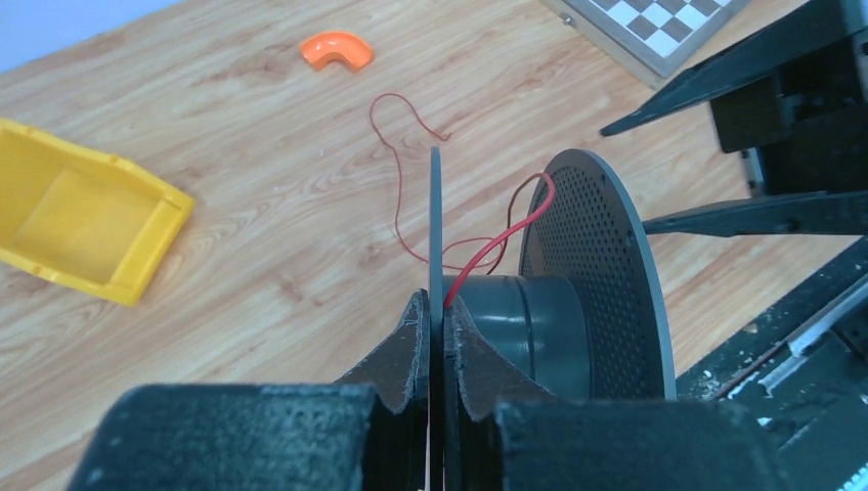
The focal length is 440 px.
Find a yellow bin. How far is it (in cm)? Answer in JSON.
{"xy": [94, 215], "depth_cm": 46.8}
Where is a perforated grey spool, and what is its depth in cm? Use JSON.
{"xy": [586, 246], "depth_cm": 16.8}
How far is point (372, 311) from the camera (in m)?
0.449
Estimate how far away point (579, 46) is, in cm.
56.5
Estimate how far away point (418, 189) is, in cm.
49.3
